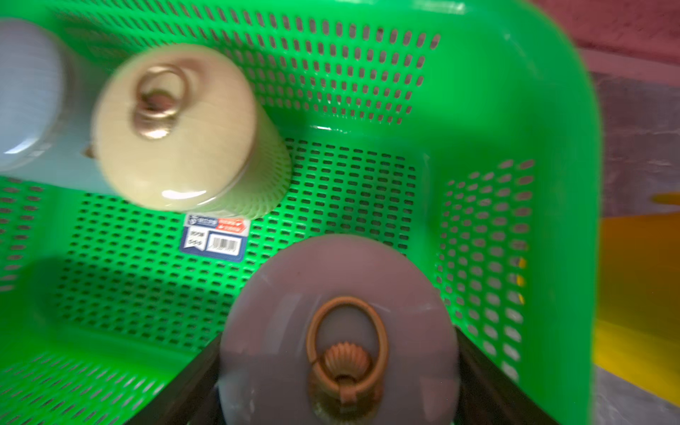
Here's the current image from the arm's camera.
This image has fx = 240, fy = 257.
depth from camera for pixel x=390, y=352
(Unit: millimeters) Approx. 68 millimeters.
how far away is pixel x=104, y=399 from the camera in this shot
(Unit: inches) Approx. 5.9 inches.
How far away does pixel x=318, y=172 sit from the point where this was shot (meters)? Approx. 0.197 meters.
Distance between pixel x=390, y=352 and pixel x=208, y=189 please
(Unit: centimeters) Approx. 9.8 centimeters.
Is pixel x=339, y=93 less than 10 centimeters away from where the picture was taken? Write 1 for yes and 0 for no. 0
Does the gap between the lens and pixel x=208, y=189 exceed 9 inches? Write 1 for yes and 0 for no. 0
